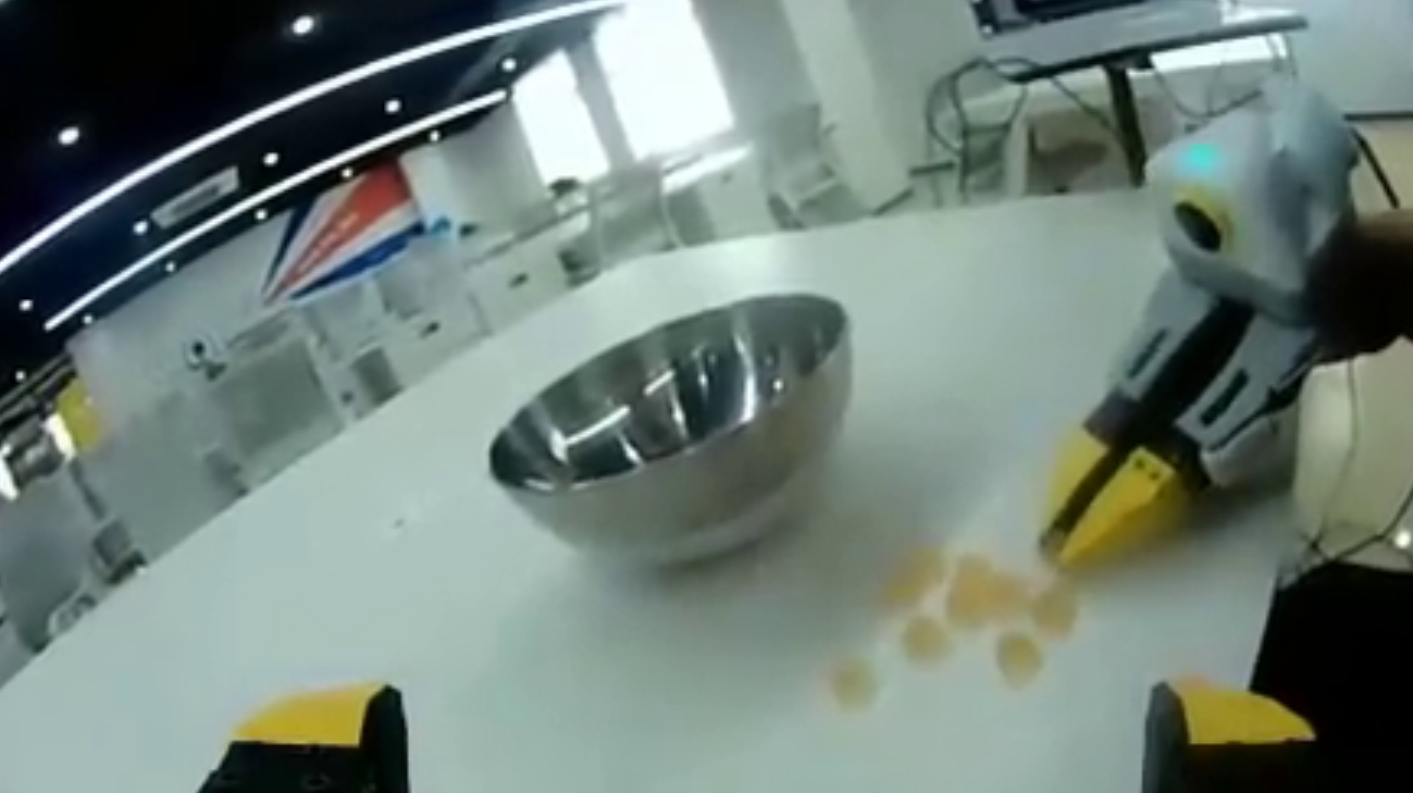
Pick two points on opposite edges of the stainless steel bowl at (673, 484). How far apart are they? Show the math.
Physical size ≈ 15.7 cm
Opposite edges: (534, 517), (849, 360)
Apparent size = √((849 − 534)² + (517 − 360)²) = 352 px
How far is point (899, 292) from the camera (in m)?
0.632
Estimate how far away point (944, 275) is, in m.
0.631
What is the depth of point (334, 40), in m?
3.646
